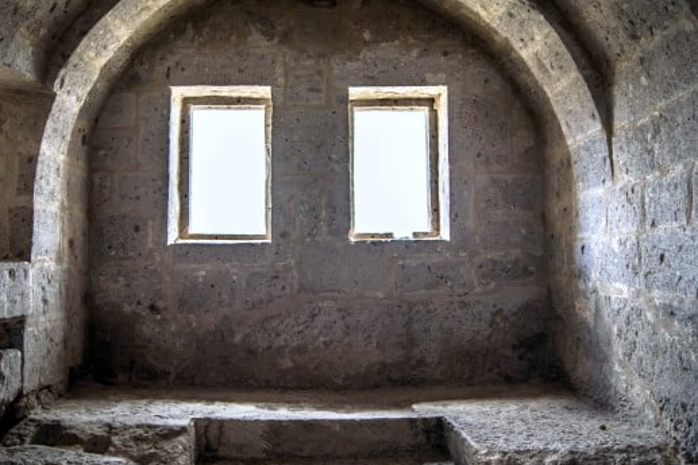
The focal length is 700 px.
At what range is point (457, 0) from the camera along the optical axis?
332 centimetres

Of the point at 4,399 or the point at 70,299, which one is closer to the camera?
the point at 4,399

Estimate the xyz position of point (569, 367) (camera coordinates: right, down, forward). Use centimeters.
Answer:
(102, 63, 333)

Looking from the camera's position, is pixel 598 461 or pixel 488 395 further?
pixel 488 395

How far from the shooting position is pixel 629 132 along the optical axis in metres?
2.73

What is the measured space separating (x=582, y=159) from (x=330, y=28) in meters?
1.38

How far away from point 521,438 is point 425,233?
4.50 feet

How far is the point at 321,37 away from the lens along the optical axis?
3534mm

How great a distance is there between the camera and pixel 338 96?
3523mm

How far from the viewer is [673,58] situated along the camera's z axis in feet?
7.69

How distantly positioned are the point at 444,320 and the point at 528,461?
1.25 m

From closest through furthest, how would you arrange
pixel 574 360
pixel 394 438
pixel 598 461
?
1. pixel 598 461
2. pixel 394 438
3. pixel 574 360

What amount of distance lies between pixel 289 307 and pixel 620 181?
1.60 m

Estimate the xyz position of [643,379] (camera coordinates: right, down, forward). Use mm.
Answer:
(1080, 541, 2649)

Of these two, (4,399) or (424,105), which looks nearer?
(4,399)

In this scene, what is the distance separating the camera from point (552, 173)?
137 inches

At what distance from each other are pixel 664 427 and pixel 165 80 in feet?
8.69

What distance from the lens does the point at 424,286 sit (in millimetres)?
3499

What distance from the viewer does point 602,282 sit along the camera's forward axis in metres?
3.00

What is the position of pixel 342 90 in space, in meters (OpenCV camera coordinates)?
(-0.04, -0.71, 3.53)

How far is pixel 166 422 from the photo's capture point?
2.63 meters

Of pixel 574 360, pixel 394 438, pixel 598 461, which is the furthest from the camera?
pixel 574 360

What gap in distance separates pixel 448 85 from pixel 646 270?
1411mm
